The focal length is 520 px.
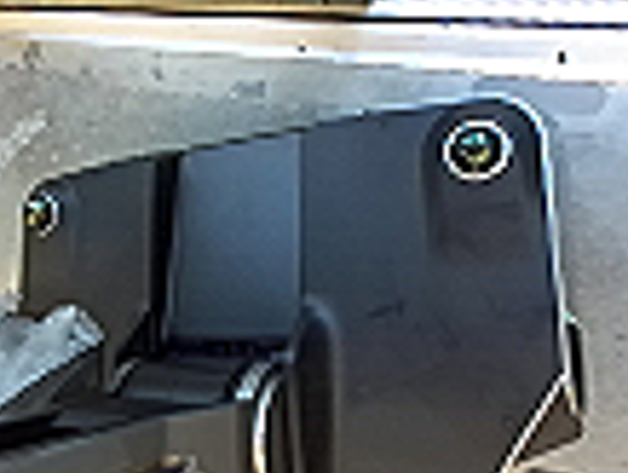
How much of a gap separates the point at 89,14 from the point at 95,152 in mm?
282

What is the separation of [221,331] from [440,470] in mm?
276

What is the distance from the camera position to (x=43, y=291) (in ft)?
2.292

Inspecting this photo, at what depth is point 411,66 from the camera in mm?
759

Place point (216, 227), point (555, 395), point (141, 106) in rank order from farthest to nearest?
point (141, 106) → point (216, 227) → point (555, 395)

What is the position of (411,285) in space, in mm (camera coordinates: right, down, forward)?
(91, 46, 491)

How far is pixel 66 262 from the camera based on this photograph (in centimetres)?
68.7

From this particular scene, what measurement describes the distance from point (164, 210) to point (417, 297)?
345mm

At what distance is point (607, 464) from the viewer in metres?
0.642

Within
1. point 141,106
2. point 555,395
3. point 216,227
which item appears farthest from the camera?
point 141,106

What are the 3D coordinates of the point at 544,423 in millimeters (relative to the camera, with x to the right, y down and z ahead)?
(195, 159, 449)

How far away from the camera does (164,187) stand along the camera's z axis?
0.658 meters

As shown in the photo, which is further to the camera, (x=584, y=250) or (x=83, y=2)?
(x=83, y=2)

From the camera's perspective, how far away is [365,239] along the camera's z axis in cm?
51.3

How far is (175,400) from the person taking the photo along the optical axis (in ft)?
1.530

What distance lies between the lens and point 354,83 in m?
0.788

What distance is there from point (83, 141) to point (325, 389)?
29.45 inches

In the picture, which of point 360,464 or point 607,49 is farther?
point 607,49

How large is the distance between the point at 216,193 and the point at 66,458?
38.5 cm

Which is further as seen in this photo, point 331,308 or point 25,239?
point 25,239

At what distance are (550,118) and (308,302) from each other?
0.411 metres

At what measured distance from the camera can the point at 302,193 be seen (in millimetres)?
555

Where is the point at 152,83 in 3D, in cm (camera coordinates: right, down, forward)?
(-29.4, -27.8, 93.4)
